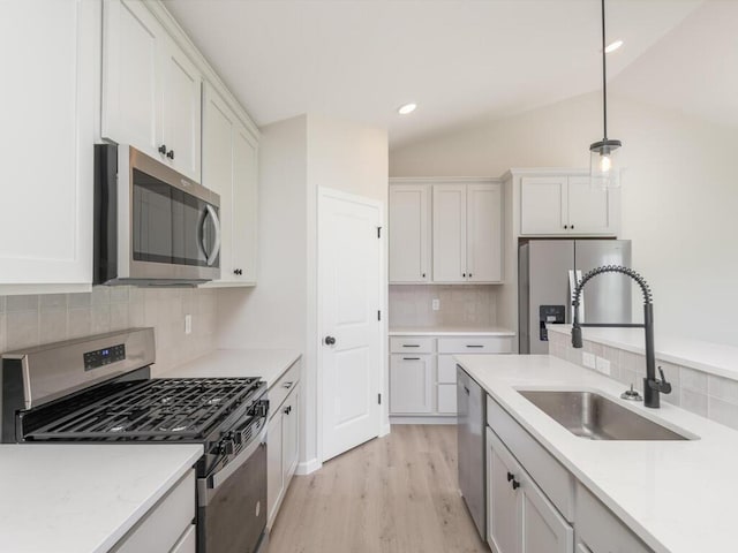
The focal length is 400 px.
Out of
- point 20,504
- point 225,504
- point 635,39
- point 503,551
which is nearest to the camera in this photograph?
point 20,504

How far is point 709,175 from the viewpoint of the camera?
13.8ft

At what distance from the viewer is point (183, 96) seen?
176 cm

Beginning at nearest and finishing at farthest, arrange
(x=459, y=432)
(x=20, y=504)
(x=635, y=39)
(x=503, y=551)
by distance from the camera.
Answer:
(x=20, y=504), (x=503, y=551), (x=459, y=432), (x=635, y=39)

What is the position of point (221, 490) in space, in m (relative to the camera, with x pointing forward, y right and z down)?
(1.30, -0.48, 0.70)

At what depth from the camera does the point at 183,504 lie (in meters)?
1.10

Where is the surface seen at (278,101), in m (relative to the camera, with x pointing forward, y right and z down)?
(2.67, -0.61, -1.18)

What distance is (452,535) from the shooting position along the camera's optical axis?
7.06 ft

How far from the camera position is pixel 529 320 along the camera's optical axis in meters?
3.56

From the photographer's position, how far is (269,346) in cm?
288

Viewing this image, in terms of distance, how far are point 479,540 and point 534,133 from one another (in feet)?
13.2

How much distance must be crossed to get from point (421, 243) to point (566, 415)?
254 centimetres

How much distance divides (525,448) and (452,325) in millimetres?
2960

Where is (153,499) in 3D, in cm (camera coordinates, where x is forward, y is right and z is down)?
(90, -49, 51)

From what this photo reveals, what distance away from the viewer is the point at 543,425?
4.23 ft

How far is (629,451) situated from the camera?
1.09m

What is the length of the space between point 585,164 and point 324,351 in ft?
11.8

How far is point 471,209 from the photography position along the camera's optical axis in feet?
13.3

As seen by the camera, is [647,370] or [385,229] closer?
[647,370]

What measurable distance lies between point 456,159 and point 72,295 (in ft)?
12.8

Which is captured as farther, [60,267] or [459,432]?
[459,432]

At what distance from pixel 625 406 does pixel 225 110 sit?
243cm

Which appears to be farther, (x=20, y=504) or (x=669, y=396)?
(x=669, y=396)
